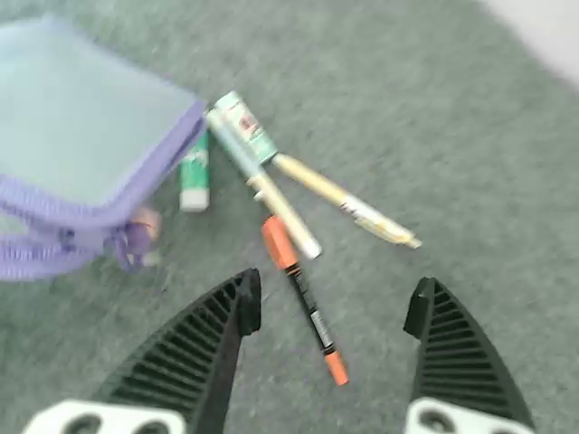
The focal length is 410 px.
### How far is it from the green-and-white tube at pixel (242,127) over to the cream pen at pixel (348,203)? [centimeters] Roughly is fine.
Just about 11 cm.

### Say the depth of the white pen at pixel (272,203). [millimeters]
Looks like 322 mm.

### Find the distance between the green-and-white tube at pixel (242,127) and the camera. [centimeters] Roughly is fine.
Looks like 33 cm.

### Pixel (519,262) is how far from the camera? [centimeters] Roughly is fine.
Somewhere near 37 cm.

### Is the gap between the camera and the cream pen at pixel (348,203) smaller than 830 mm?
yes

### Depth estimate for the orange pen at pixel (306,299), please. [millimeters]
It's roughly 322 mm from the lens.

